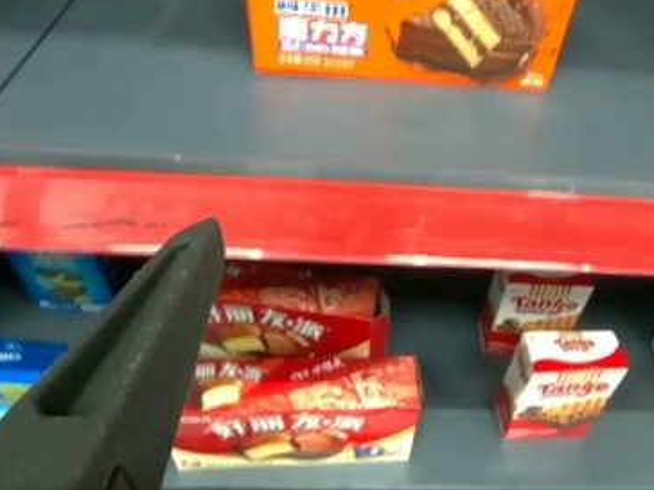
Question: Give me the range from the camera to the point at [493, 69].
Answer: 34.2 centimeters.

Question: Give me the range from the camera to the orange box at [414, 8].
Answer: 32.2 centimeters.

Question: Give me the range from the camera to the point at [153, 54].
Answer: 37.4 centimeters.

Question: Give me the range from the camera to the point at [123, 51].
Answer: 37.6 centimeters.

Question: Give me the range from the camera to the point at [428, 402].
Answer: 65.3 centimeters.

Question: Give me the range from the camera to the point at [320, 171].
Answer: 29.6 centimeters.

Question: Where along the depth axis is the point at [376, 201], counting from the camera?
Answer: 29.6 centimeters.

